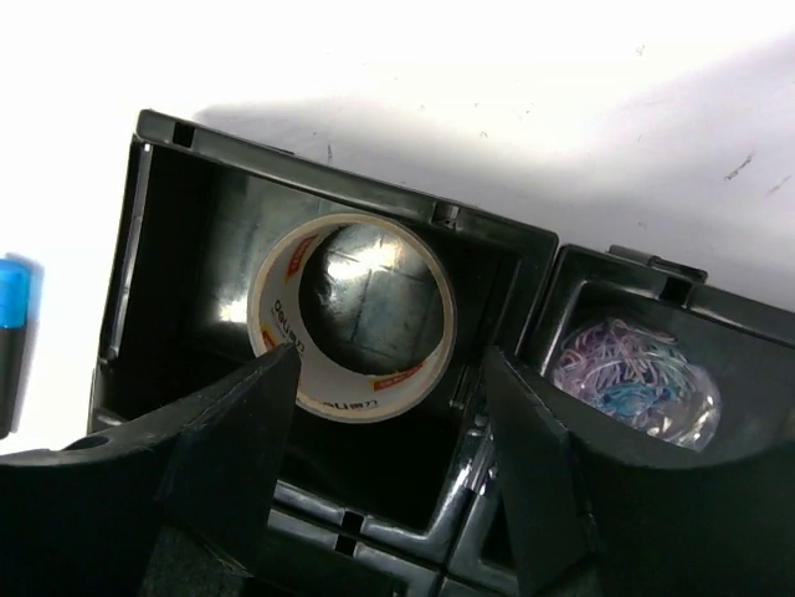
[INFO] the blue-capped black highlighter separation from fingertips: 0.232m
